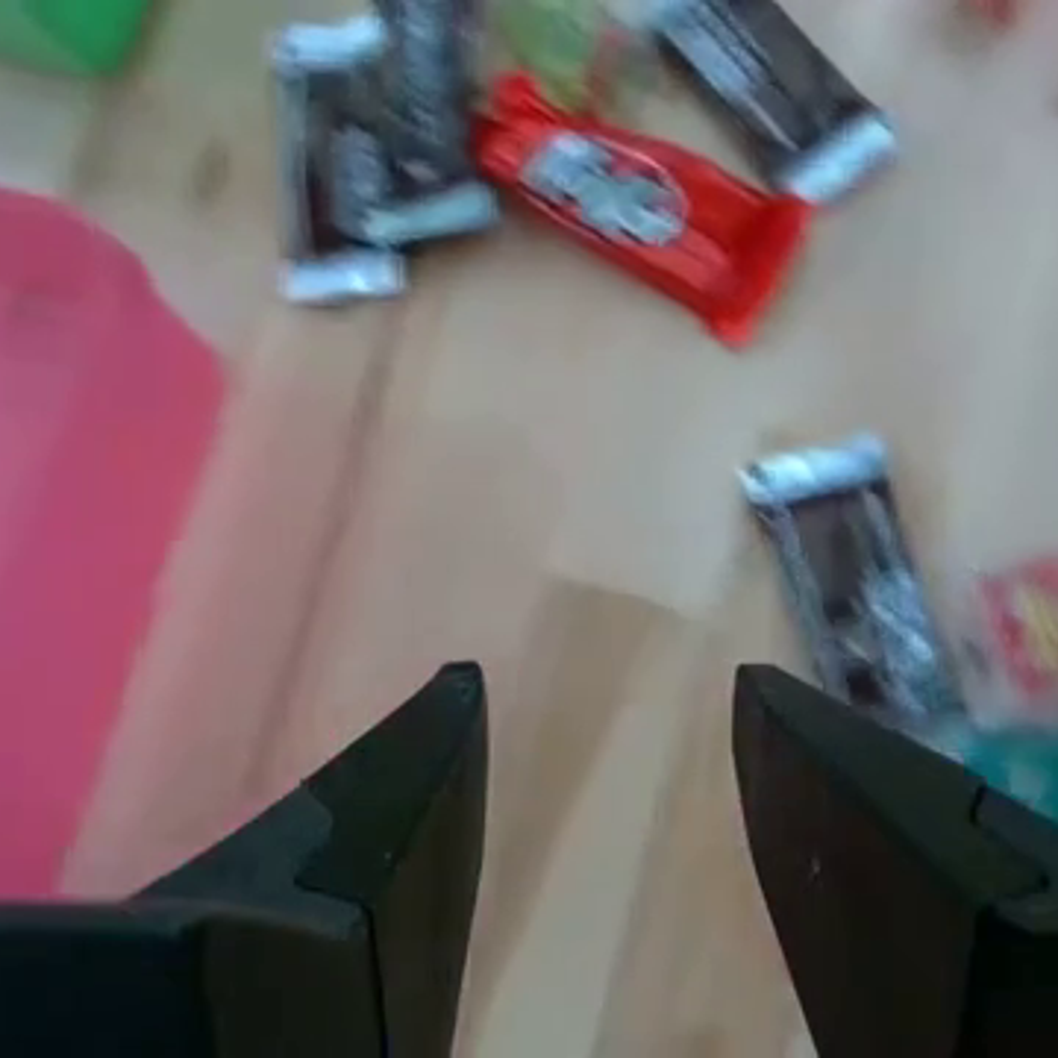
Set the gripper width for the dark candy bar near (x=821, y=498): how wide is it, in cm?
Roughly 2.7 centimetres.

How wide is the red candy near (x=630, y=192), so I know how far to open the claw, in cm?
Roughly 3.0 centimetres.

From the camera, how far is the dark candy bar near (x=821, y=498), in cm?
The dark candy bar near (x=821, y=498) sits about 21.9 centimetres away.

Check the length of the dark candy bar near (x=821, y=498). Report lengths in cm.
close to 6.2 centimetres

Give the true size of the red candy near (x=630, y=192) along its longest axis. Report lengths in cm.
Looks like 8.3 centimetres.

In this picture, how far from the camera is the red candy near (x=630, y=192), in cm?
It's 23.1 centimetres away.

